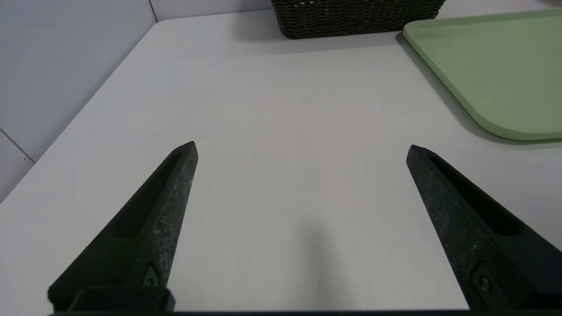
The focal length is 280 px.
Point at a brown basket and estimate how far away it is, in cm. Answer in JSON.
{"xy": [309, 18], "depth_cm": 41.0}
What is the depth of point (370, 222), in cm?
19.9
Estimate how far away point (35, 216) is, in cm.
22.8
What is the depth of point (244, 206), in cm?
21.8
